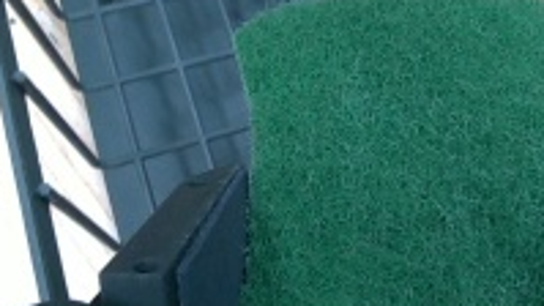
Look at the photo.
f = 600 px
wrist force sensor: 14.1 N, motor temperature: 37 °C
In this picture, how far from the camera is the surface at (496, 233)? In inches, please.
3.1
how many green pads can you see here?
there's one green pad.
i need the depth for the green sponge at (436, 258)
In inches, please.
3.1
Give me the range from the camera to the surface at (113, 6). In inches, please.
8.3
Could you estimate how far the surface at (269, 75) is from the camera? In inches, please.
3.7
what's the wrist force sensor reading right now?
14.1 N
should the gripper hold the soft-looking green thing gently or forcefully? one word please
gently
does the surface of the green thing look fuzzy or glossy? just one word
fuzzy
